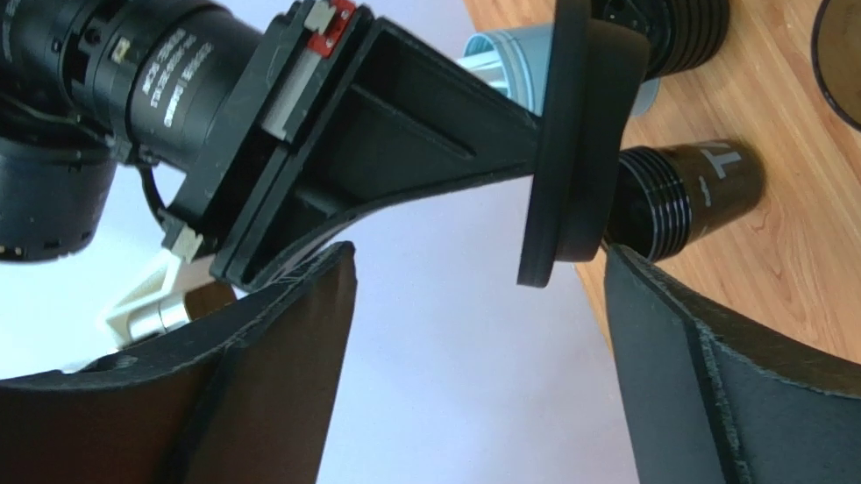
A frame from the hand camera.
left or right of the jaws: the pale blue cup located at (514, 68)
right
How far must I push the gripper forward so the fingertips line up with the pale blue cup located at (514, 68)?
30.2 centimetres
